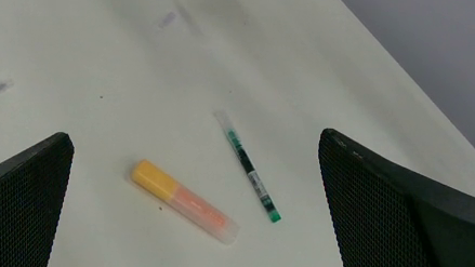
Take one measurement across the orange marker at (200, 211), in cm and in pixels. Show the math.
Real size ≈ 12.0 cm
Edge pixels: (135, 167), (236, 236)
Apparent size = √((236 - 135)² + (236 - 167)²) = 122 px
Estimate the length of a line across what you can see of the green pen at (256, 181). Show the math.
Real size ≈ 14.5 cm
Edge pixels: (218, 110), (277, 221)
Apparent size = √((277 - 218)² + (221 - 110)²) = 126 px
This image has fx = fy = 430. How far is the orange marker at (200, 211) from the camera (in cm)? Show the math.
Depth = focal length · real size / apparent size = 430 · 12.0 / 122 = 42.3 cm
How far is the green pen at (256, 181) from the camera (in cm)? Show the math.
Depth = focal length · real size / apparent size = 430 · 14.5 / 126 = 49.5 cm
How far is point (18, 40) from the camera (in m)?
0.47
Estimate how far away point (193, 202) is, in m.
0.41
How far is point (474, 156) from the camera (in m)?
0.68
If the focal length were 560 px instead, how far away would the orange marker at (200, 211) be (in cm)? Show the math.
Depth = focal length · real size / apparent size = 560 · 12.0 / 122 = 55.1 cm
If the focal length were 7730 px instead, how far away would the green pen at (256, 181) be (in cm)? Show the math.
Depth = focal length · real size / apparent size = 7730 · 14.5 / 126 = 889.6 cm
